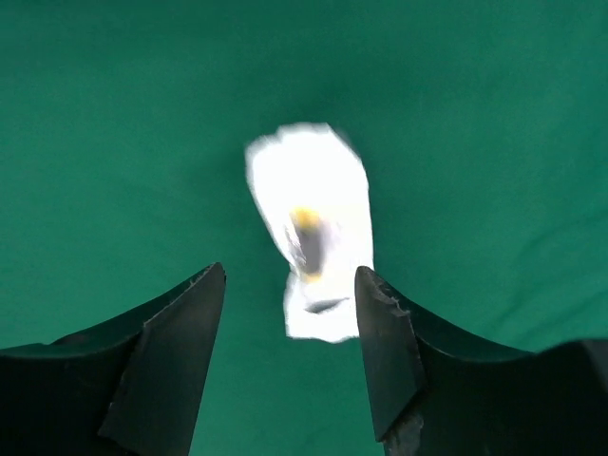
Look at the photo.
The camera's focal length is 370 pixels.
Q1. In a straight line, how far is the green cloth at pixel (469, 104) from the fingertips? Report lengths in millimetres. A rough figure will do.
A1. That's about 113mm.

